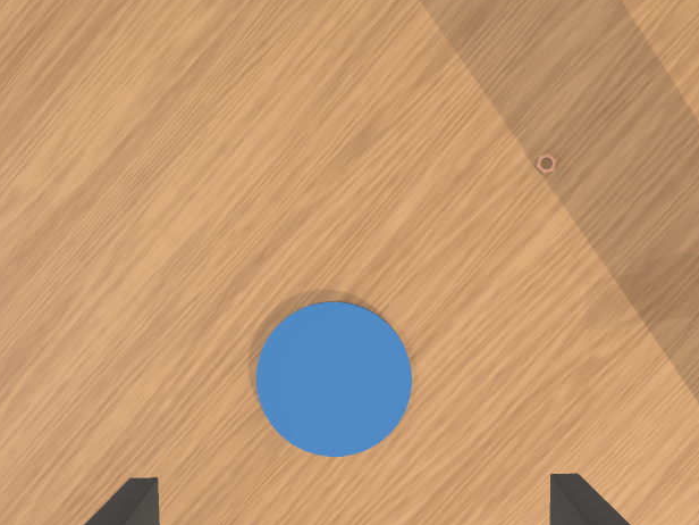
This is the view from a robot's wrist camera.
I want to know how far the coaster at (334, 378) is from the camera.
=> Approximately 13.7 inches.
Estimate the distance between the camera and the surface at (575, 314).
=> Approximately 13.6 inches.
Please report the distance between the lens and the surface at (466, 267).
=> Approximately 13.6 inches.
